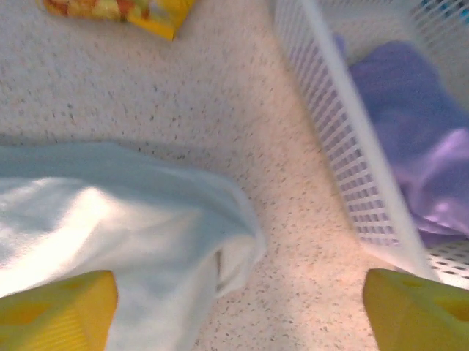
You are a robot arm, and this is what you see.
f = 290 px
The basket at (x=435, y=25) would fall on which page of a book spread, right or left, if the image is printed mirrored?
left

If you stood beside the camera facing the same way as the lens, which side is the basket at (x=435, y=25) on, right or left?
right

